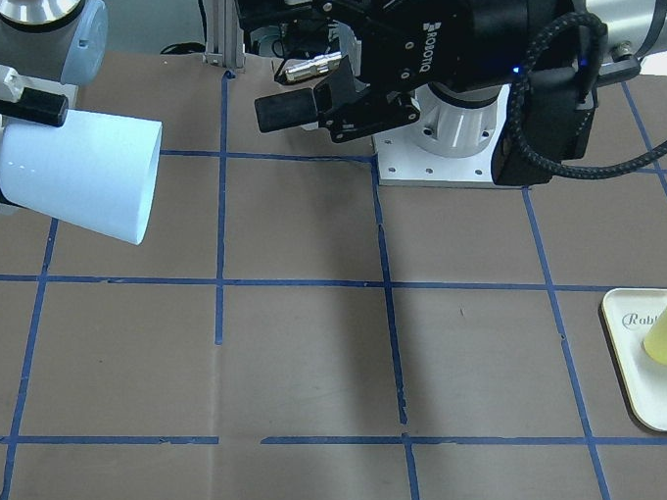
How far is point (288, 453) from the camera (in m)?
0.847
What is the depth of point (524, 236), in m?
1.036
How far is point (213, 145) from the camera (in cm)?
109.7
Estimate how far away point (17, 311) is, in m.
0.935
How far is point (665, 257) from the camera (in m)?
1.033
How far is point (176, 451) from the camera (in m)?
0.841
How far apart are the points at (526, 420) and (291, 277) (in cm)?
37.1
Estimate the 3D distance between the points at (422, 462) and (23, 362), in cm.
53.3
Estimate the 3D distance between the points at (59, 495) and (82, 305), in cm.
26.7
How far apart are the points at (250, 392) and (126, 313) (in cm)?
20.8
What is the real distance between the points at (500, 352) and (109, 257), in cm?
56.6
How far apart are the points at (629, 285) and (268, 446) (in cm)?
57.8
